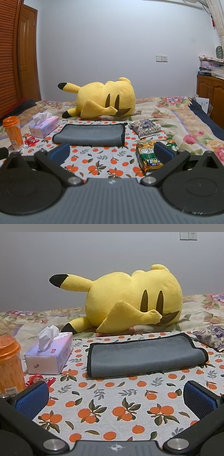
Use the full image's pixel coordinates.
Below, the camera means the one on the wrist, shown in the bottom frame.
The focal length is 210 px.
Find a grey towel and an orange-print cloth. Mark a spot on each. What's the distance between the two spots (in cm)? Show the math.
Grey towel: pixel (143, 357), depth ≈ 54.1 cm
Orange-print cloth: pixel (129, 409), depth ≈ 38.2 cm
Offset across the image ≈ 9.5 cm
Depth offset = 54.1 - 38.2 = 15.9 cm
Straight-line distance = √(offset across the image² + depth offset²) = √(9.5² + 15.9²) = 18.5 cm
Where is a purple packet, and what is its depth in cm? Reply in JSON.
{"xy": [215, 337], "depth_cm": 59.8}
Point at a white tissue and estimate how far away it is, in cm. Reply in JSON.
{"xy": [48, 337], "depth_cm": 51.2}
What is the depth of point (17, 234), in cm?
164.0
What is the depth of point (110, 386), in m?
0.459
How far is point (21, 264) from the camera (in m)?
1.748
